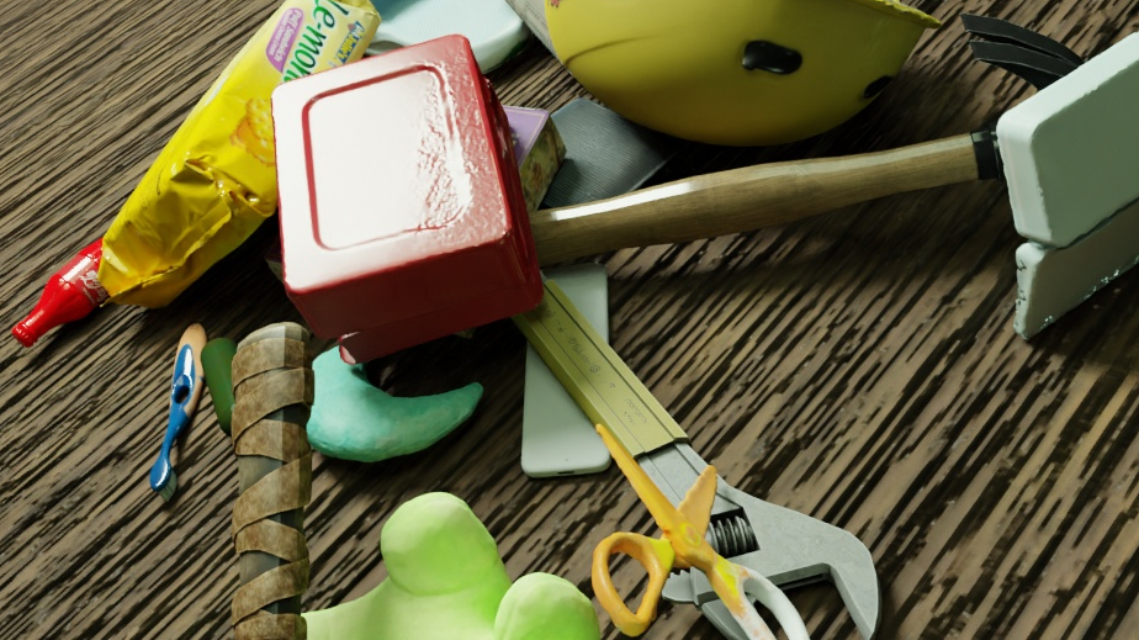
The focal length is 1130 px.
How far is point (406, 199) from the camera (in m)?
0.58
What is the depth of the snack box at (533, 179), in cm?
71.0
